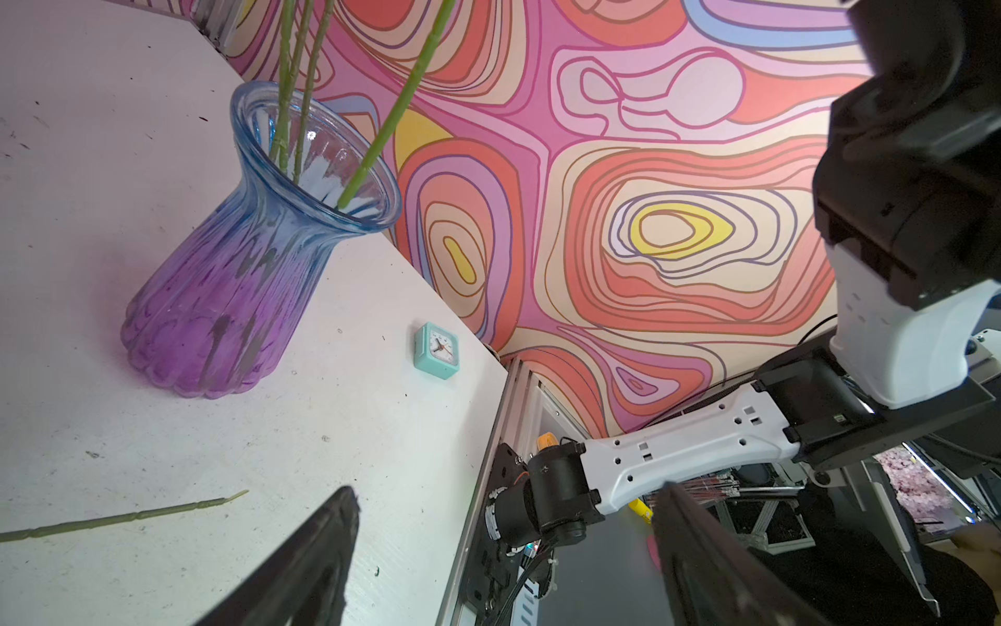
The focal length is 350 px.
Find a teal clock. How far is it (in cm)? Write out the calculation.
Pixel: (436, 344)
Edge pixels: (415, 341), (459, 360)
Apparent size = sqrt((459 - 415)^2 + (360 - 341)^2) = 48 px
Actual size ≈ 6.8 cm
Distance from the camera = focal length * actual size / apparent size = 350 * 6.8 / 48 = 49.6 cm
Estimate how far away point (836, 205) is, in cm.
17.8
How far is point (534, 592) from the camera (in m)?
0.432
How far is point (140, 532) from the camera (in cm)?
22.5
